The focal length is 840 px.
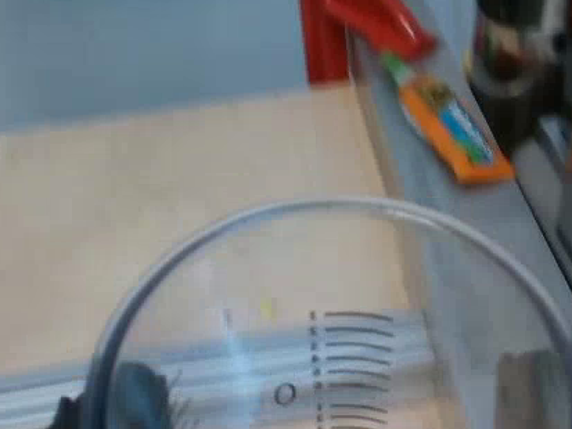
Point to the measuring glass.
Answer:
(335, 371)

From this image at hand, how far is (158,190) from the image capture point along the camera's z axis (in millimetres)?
488

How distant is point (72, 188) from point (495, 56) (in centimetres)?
25.2

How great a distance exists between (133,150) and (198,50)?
1.971ft

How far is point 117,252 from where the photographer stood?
0.447 m

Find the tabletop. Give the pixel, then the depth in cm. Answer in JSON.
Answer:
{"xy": [57, 234], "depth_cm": 46.7}

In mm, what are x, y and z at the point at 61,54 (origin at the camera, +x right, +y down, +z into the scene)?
(-289, -206, 1102)

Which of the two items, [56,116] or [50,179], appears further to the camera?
[56,116]

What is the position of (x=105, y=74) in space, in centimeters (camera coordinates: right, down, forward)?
(-23.7, -18.5, 112.1)

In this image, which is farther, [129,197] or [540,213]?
[129,197]

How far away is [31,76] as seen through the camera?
112.3 cm

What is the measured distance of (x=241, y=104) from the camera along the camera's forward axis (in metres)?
0.555

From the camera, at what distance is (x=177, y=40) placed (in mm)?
1092

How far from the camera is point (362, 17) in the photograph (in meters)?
0.499

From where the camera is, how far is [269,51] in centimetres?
110.4

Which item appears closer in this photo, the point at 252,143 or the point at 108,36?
the point at 252,143

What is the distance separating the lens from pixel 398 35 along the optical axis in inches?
18.74

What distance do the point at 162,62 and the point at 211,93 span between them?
7.6 centimetres

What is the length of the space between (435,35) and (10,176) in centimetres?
26.9
